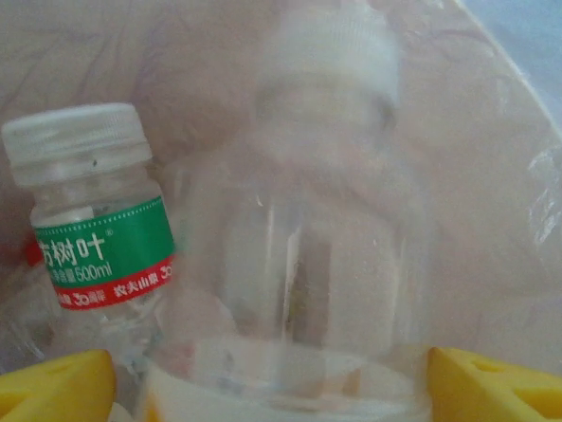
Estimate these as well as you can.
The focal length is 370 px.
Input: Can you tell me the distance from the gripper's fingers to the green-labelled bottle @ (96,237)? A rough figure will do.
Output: 7 centimeters
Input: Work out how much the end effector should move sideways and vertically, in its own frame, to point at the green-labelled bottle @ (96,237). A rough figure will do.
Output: left: 5 centimeters / up: 2 centimeters
